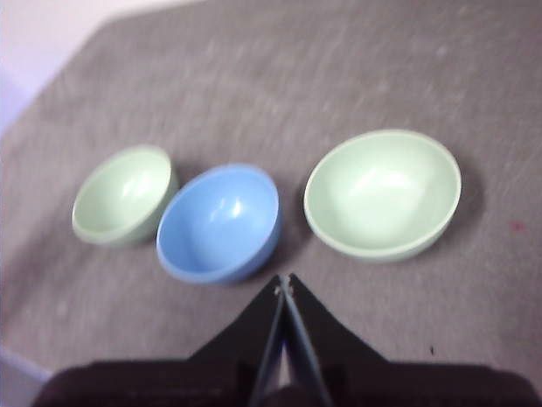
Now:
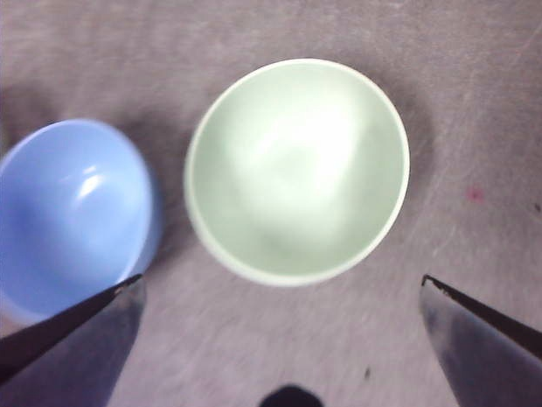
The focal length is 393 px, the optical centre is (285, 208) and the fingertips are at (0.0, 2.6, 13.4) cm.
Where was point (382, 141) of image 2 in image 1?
[443, 184]
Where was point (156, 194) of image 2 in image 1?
[280, 212]
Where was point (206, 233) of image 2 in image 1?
[316, 228]
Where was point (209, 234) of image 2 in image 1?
[317, 228]
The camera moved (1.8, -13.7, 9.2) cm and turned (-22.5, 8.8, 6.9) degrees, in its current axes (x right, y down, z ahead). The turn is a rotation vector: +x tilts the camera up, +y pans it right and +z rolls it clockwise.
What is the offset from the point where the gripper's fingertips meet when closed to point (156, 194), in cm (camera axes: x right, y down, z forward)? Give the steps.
In image 1: (280, 212)
Lens distortion: small
Without the rotation = (280, 212) rotated by (22.5, -8.8, -6.9) degrees = (206, 53)
Shift in y = 53 - 194 = -141 px
Pixels from centre = 53 - 208 = -155 px
Depth = (focal length * move down - pixels from centre * move ahead) / shift = (393 * (-13.7) - (-155) * 9.2) / (-141) = (-5384.1 - (-1426)) / (-141) = -3958.1 / (-141) = 28.1 cm
Right of the camera = (x - centre x) * depth / focal length = (156 - 285) * 28.1 / 393 = -9.2 cm
Down from the camera = (y - centre y) * depth / focal length = (194 - 208) * 28.1 / 393 = -1.0 cm
Offset = (right, down, depth) - fingertips = (-9.2, -1.0, 28.1) - (0.0, 2.6, 13.4) = (-9.2, -3.6, 14.7) cm
Between the fingers? no
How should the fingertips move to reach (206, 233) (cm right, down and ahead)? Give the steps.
In image 1: (316, 228)
Lens distortion: small
Without the rotation = (316, 228) rotated by (22.5, -8.8, -6.9) degrees = (247, 68)
Shift in y = 68 - 233 = -165 px
Pixels from centre = 68 - 208 = -140 px
Depth = (focal length * move down - pixels from centre * move ahead) / shift = (393 * (-13.7) - (-140) * 9.2) / (-165) = (-5384.1 - (-1288)) / (-165) = -4096.1 / (-165) = 24.8 cm
Right of the camera = (x - centre x) * depth / focal length = (206 - 285) * 24.8 / 393 = -5.0 cm
Down from the camera = (y - centre y) * depth / focal length = (233 - 208) * 24.8 / 393 = 1.6 cm
Offset = (right, down, depth) - fingertips = (-5.0, 1.6, 24.8) - (0.0, 2.6, 13.4) = (-5.0, -1.0, 11.4) cm
Between the fingers? no
